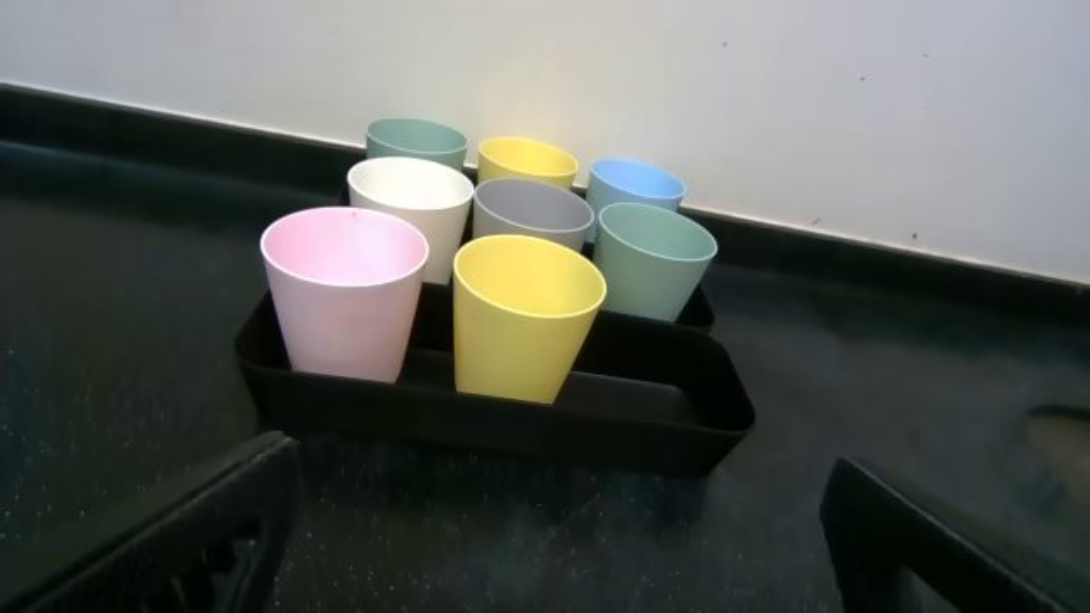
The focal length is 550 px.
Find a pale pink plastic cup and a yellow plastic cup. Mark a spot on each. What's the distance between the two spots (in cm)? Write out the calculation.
Pale pink plastic cup: pixel (346, 254), depth ≈ 29.6 cm
Yellow plastic cup: pixel (528, 283), depth ≈ 31.1 cm
Offset in the image plane ≈ 9.9 cm
Depth offset = 31.1 − 29.6 = 1.5 cm
Total distance = √(offset in the image plane² + depth offset²) = √(9.9² + 1.5²) = 10.0 cm
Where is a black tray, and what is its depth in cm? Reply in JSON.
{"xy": [665, 385], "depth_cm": 36.1}
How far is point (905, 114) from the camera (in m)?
0.49
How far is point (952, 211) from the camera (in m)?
0.54
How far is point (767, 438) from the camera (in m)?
0.34
